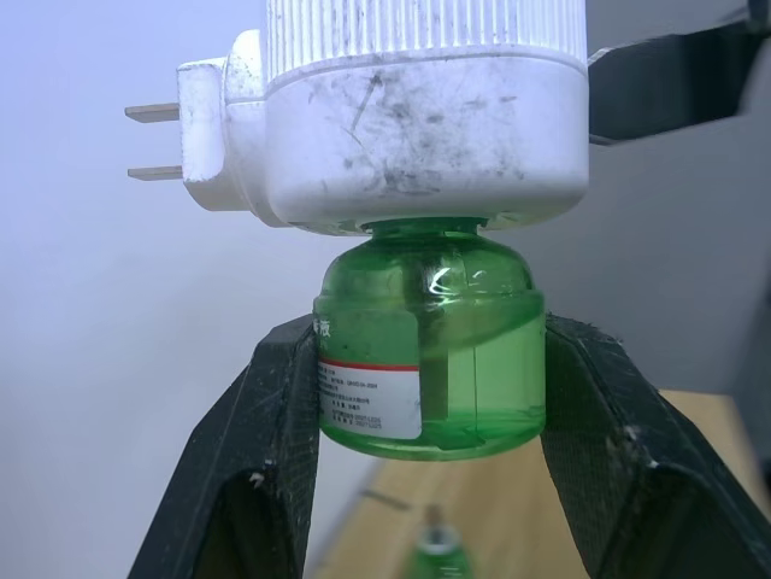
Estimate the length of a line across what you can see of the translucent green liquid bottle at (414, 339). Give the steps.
Physical span ≈ 3.6 cm
Opposite edges: (319, 339), (543, 339)
Span in the image = 543 - 319 = 224 px
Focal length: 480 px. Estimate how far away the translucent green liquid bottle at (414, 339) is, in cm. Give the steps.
Distance = focal length * physical span / span in the image = 480 * 3.6 / 224 = 7.7 cm
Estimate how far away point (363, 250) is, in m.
0.076
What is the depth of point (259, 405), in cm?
6.6
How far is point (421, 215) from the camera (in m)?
0.066
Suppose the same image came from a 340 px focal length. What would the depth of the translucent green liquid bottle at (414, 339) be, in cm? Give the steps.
Distance = focal length * physical span / span in the image = 340 * 3.6 / 224 = 5.5 cm
